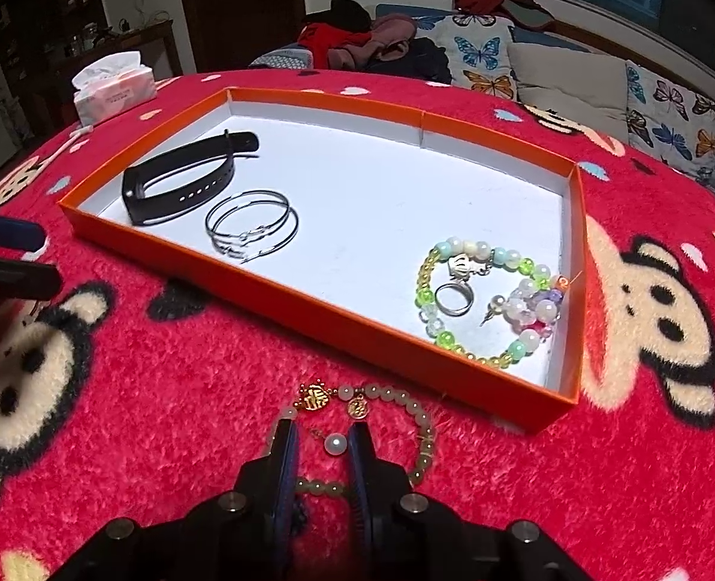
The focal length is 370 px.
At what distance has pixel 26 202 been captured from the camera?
0.262m

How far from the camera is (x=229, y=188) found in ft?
0.748

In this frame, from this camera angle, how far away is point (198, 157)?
0.807 feet

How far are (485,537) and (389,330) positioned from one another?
0.071m

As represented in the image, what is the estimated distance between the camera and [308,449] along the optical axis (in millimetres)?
122

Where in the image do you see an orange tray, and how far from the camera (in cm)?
(319, 315), 13.2 cm

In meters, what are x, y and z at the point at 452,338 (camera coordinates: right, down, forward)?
(0.039, 0.019, 0.148)

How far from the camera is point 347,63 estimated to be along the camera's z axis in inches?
49.70

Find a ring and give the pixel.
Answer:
(441, 305)

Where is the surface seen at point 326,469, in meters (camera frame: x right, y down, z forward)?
(-0.010, 0.062, 0.116)

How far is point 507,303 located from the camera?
0.162 metres

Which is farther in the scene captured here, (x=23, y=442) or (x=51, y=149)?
(x=51, y=149)

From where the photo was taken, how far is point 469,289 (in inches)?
6.76

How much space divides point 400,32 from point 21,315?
165.2cm

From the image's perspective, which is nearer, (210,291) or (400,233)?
(210,291)

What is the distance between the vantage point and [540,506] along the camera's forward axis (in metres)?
0.105

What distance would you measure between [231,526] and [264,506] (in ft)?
0.033

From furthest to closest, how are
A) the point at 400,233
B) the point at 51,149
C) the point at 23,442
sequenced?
1. the point at 51,149
2. the point at 400,233
3. the point at 23,442

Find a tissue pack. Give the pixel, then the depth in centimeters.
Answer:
[115,87], 37.8 centimeters

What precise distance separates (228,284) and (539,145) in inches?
11.63

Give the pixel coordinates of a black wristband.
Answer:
[181, 177]
